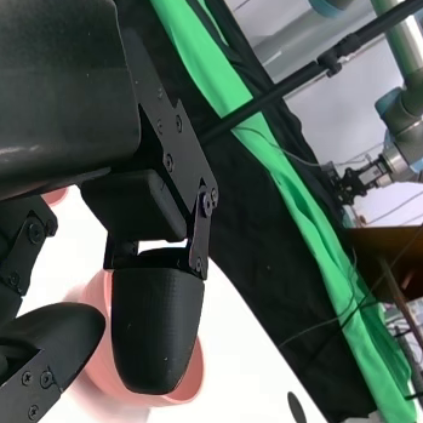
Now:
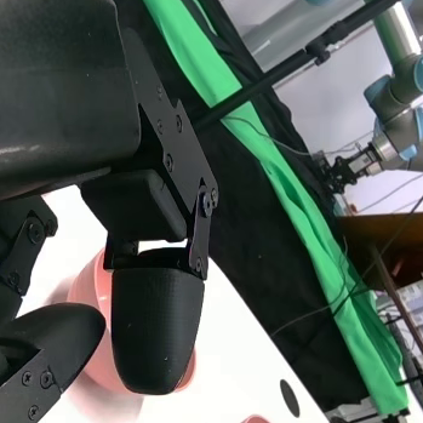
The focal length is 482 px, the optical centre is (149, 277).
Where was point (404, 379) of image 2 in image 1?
[412, 394]
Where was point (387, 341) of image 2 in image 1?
[395, 354]
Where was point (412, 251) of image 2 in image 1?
[422, 264]
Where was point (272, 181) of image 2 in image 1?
[281, 191]
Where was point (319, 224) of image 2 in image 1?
[328, 236]
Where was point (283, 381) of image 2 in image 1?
[290, 393]
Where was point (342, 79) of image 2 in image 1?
[353, 91]
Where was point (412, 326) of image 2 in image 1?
[422, 340]
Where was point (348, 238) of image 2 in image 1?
[357, 250]
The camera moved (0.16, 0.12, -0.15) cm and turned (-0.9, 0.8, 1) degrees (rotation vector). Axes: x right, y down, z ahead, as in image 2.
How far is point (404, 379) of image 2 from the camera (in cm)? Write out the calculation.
Same point in image 1: (412, 394)
Lens distortion: small
Without the rotation = (412, 394) rotated by (0.9, -0.8, -1) degrees = (404, 381)
Shift in y = 381 - 379 = 2 px, too small to triangulate
Depth: about 108.7 cm
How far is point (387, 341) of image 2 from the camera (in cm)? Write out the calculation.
Same point in image 1: (395, 354)
Lens distortion: small
Without the rotation = (395, 354) rotated by (0.9, -0.8, -1) degrees = (387, 342)
Shift in y = 342 - 341 = 1 px, too small to triangulate
Depth: about 112.7 cm
